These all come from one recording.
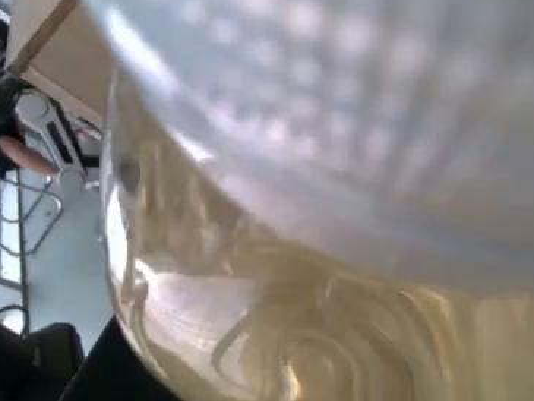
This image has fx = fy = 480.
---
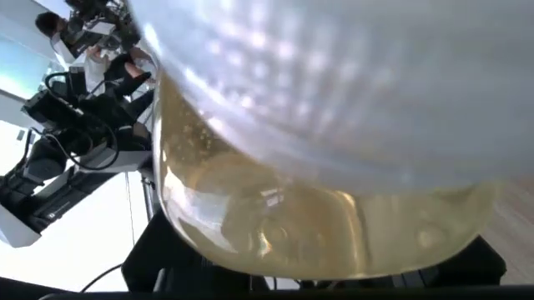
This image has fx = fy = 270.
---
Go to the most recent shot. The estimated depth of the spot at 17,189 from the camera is 0.55 meters.
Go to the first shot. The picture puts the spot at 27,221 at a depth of 3.28 meters.
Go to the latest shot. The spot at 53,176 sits 0.56 meters from the camera.
